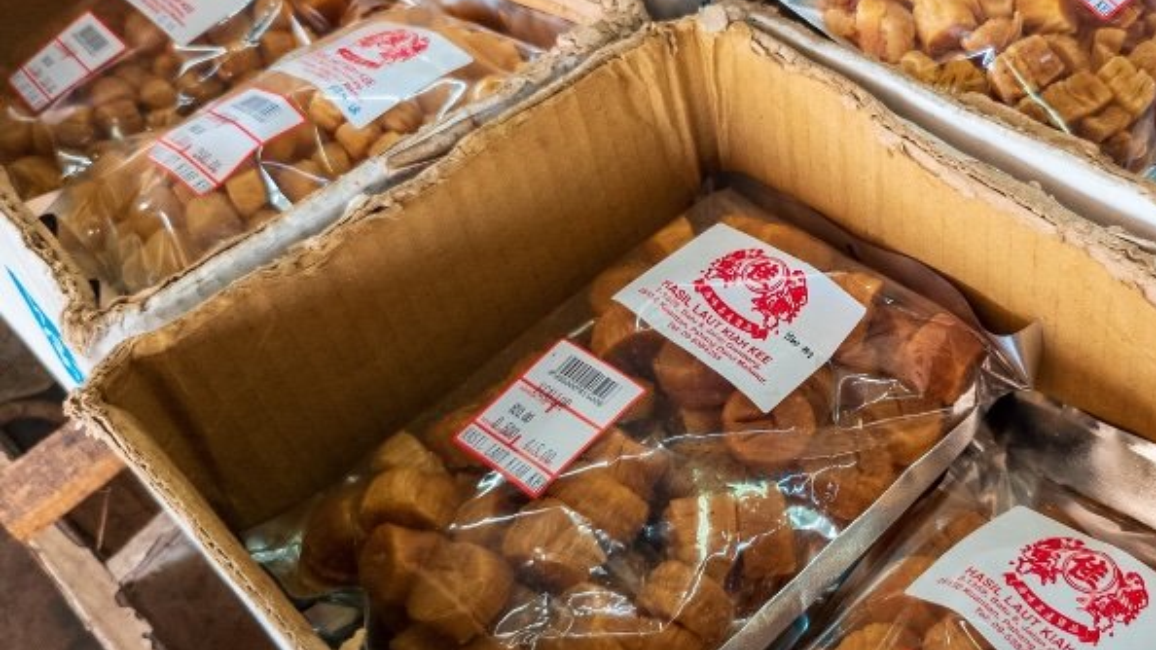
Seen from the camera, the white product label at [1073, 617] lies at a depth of 485 mm.
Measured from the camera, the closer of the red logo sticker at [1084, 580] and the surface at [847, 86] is the red logo sticker at [1084, 580].
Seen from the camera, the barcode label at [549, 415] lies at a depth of 538 mm.
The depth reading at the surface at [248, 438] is 556 mm.
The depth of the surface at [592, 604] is 504 mm.
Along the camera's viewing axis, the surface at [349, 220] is 544 mm out.
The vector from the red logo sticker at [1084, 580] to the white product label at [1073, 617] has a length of 13 mm.
